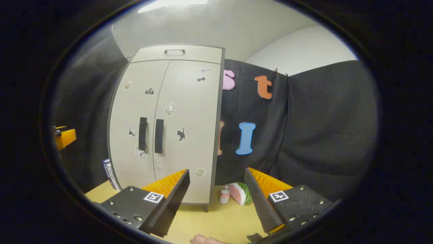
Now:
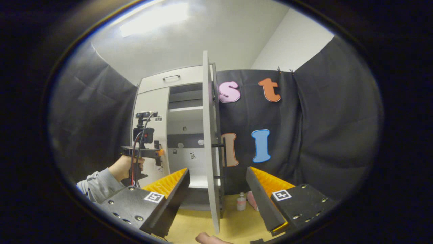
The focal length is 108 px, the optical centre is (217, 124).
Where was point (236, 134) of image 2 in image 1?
[224, 122]
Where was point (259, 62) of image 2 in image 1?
[255, 58]
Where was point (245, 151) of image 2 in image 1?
[229, 141]
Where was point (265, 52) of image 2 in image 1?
[267, 51]
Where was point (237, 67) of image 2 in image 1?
[234, 58]
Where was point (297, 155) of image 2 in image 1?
[275, 150]
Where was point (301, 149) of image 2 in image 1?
[279, 146]
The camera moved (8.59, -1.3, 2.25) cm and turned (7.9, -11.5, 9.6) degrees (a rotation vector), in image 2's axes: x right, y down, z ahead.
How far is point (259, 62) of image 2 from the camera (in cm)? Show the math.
Same point in image 1: (255, 58)
Lens distortion: too large to triangulate
Estimated depth: about 170.8 cm
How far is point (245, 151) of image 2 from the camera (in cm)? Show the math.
Same point in image 1: (229, 141)
Lens distortion: too large to triangulate
Estimated depth: about 79.0 cm
